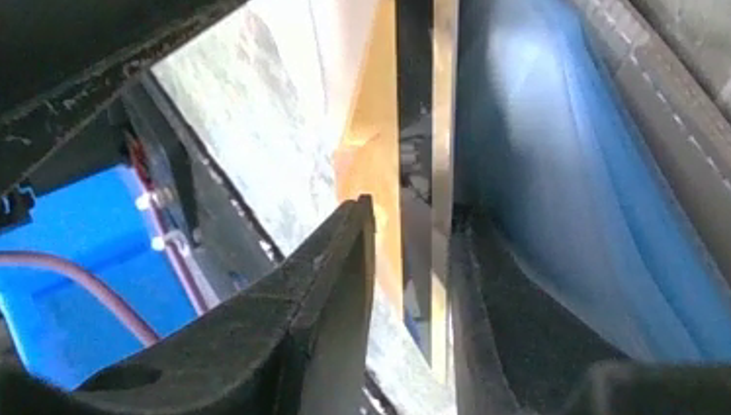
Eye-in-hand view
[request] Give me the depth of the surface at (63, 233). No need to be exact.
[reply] 65 cm
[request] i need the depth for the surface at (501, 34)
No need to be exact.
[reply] 11 cm
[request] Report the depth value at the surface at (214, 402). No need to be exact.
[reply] 6 cm
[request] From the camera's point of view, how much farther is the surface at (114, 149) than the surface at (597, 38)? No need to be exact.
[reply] 37 cm
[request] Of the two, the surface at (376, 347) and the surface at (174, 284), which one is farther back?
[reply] the surface at (174, 284)
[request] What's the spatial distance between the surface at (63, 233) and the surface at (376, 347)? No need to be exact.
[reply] 45 cm
